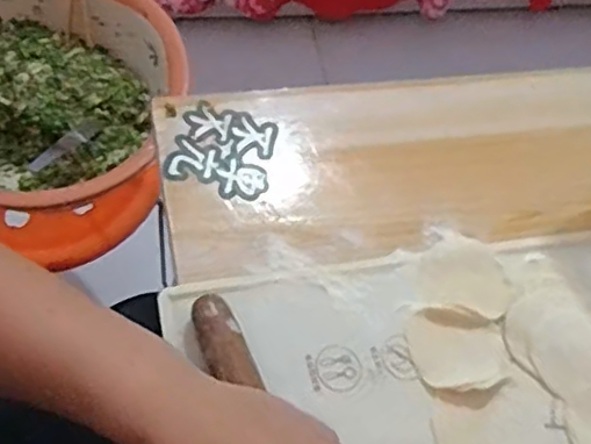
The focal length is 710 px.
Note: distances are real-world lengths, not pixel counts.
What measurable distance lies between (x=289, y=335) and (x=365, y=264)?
7.6cm

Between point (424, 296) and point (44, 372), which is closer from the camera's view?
point (44, 372)

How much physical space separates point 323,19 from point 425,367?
37.41 inches

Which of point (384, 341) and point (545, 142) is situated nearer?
point (384, 341)

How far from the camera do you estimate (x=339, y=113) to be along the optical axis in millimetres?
563

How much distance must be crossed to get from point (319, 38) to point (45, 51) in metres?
0.69

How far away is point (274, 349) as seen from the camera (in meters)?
0.46

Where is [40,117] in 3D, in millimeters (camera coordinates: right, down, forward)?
(-266, -108, 714)

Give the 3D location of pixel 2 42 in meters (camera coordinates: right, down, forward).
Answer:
(-0.317, -0.194, 0.732)

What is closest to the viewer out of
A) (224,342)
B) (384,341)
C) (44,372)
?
(44,372)

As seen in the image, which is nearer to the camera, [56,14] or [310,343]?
[310,343]

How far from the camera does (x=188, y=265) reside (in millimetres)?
475

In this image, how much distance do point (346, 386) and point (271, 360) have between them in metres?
0.05

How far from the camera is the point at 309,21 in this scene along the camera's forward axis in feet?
4.34

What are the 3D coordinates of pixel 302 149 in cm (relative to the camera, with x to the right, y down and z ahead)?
(0.4, -5.5, 54.1)

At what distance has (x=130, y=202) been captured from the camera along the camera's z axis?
29.40 inches

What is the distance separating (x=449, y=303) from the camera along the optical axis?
49.7 cm

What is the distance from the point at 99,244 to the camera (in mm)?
738

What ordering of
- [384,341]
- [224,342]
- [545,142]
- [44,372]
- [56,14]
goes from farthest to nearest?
1. [56,14]
2. [545,142]
3. [384,341]
4. [224,342]
5. [44,372]

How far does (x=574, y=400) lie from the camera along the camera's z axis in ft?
1.58

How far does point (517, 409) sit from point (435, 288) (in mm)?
88

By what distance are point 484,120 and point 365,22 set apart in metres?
0.81

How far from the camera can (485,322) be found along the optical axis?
1.633ft
